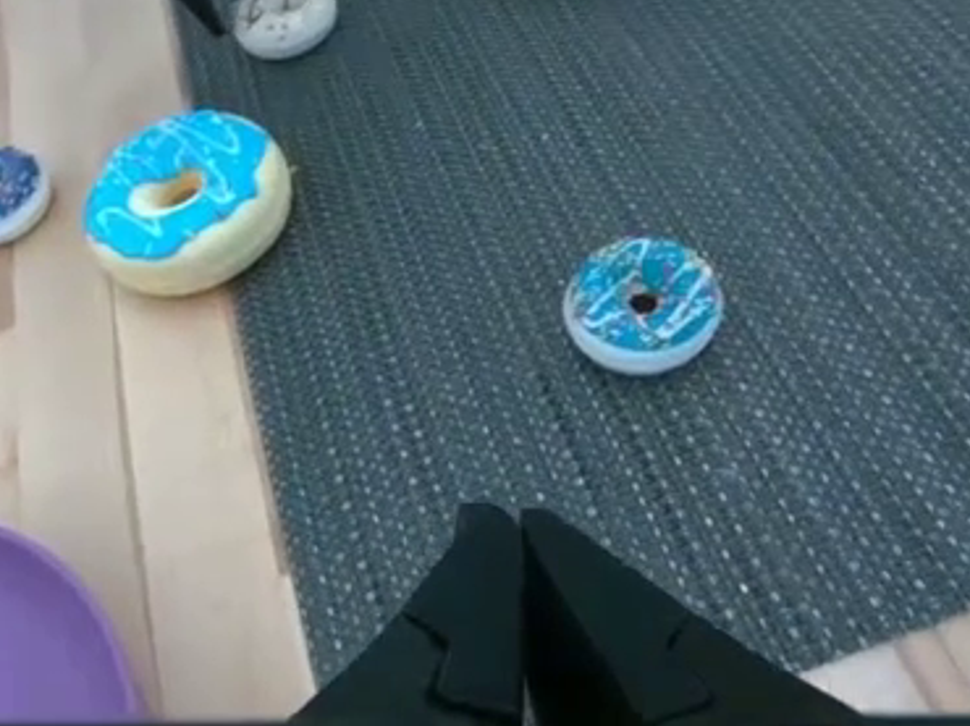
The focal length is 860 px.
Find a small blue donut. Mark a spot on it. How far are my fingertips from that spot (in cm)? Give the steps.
Where the fingertips would meet: at (526, 539), depth: about 10.9 cm
Small blue donut: at (646, 300), depth: about 26.7 cm
Forward = object depth - fingertip depth = 26.7 - 10.9 = 15.8 cm
Right of the fingertips: about 5.3 cm
Down from the fingertips: about -4.8 cm
Total distance = sqrt(forward^2 + right^2 + down^2) = sqrt(15.8^2 + 5.3^2 + (-4.8)^2) = 17.3 cm
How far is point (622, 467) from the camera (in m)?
0.256
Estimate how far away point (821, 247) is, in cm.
28.3
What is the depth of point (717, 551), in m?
0.237
